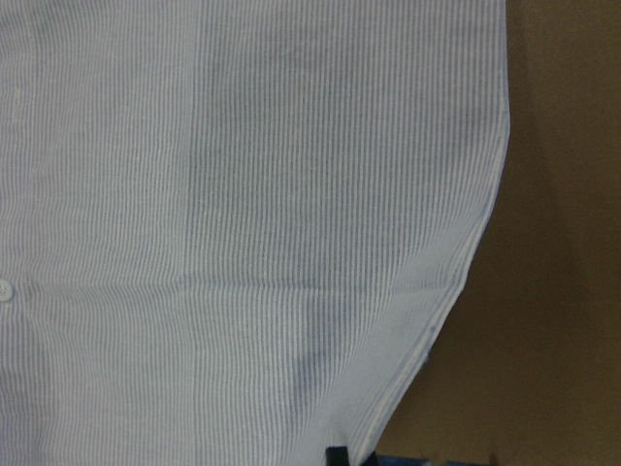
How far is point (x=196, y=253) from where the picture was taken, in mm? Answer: Approximately 228 mm.
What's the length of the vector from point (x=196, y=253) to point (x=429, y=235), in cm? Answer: Approximately 11.5 cm.
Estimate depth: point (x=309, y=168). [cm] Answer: Approximately 22.0 cm.
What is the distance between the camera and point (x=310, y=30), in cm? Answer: Approximately 21.9 cm.
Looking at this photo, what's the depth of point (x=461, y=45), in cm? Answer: Approximately 20.5 cm.
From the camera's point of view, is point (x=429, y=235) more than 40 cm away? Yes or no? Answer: No.
